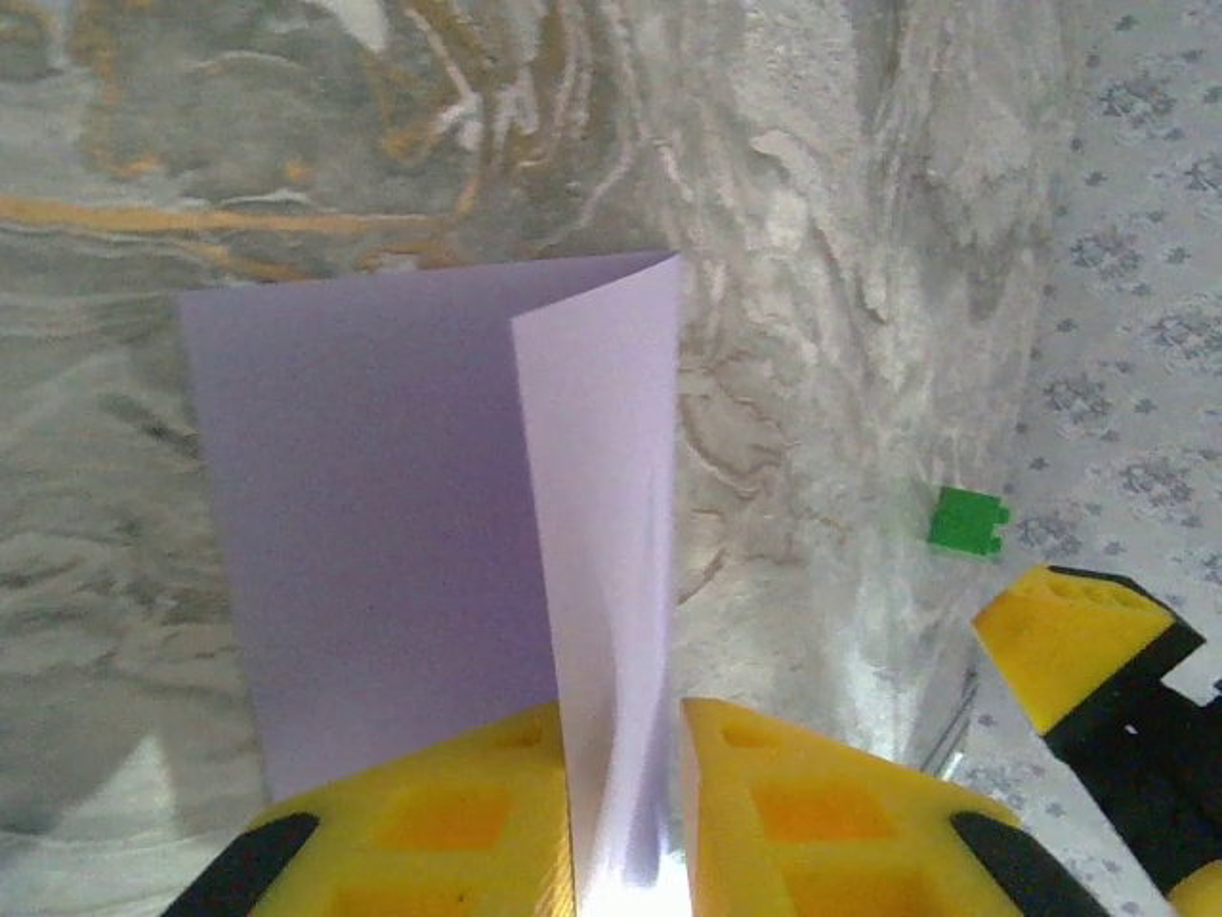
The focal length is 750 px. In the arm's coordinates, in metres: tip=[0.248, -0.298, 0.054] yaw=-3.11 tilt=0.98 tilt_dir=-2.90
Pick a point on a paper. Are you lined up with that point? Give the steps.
Paper: at (440, 447)
Spot straight below the gripper: (434, 657)
Gap right in the image ≈ 0.002 m
Gap up in the image ≈ 0.032 m
Image right, in the arm's axes = (cos(yaw), sin(yaw)) = (cos(-3.11), sin(-3.11)) = (-1.000, -0.032)
Image up, in the arm's axes = (-sin(yaw), cos(yaw)) = (0.032, -1.000)
Move = gap right × image right + gap up × image up = 0.002 × (-1.000, -0.032) + 0.032 × (0.032, -1.000) = (-0.001, -0.032) m
Target = tip + move = (0.248, -0.298) + (-0.001, -0.032) = (0.247, -0.330) m
Length of the move = √((-0.001)² + (-0.032)²) = 0.032 m
Lined up (within 0.02 m)? 0.032 ≥ 0.02, so no
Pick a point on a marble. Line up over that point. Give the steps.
Marble: at (846, 161)
Spot straight below the gripper: (434, 657)
Gap right in the image ≈ 0.158 m
Gap up in the image ≈ 0.083 m
Image right, in the arm's axes = (cos(yaw), sin(yaw)) = (cos(-3.11), sin(-3.11)) = (-1.000, -0.032)
Image up, in the arm's axes = (-sin(yaw), cos(yaw)) = (0.032, -1.000)
Move = gap right × image right + gap up × image up = 0.158 × (-1.000, -0.032) + 0.083 × (0.032, -1.000) = (-0.155, -0.088) m
Target = tip + move = (0.248, -0.298) + (-0.155, -0.088) = (0.093, -0.386) m
Length of the move = √((-0.155)² + (-0.088)²) = 0.178 m
Lined up before moving (within 0.02 m)? 0.178 ≥ 0.02, so no
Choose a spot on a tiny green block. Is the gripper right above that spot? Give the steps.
Tiny green block: at (965, 516)
Spot straight below the gripper: (434, 657)
Gap right in the image ≈ 0.332 m
Gap up in the image ≈ -0.075 m (measured parallel to the ground, though from here the point appears above the landing spot)
Image right, in the arm's axes = (cos(yaw), sin(yaw)) = (cos(-3.11), sin(-3.11)) = (-1.000, -0.032)
Image up, in the arm's axes = (-sin(yaw), cos(yaw)) = (0.032, -1.000)
Move = gap right × image right + gap up × image up = 0.332 × (-1.000, -0.032) + (-0.075) × (0.032, -1.000) = (-0.334, 0.064) m
Target = tip + move = (0.248, -0.298) + (-0.334, 0.064) = (-0.086, -0.234) m
Length of the move = √((-0.334)² + 0.064²) = 0.340 m
Lined up (within 0.02 m)? 0.340 ≥ 0.02, so no
